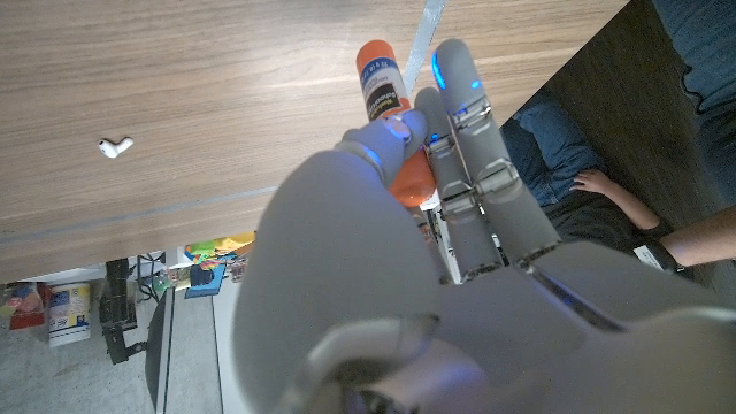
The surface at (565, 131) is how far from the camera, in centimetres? It's about 127.2 cm away.
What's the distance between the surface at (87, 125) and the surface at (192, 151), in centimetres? Looks like 8.9 cm.
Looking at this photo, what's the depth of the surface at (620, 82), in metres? I'd estimate 1.174 m.
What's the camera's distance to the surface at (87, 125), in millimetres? I'd say 244 mm.
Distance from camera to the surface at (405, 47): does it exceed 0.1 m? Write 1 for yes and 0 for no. 1
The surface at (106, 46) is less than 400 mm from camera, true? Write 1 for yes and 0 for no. 1
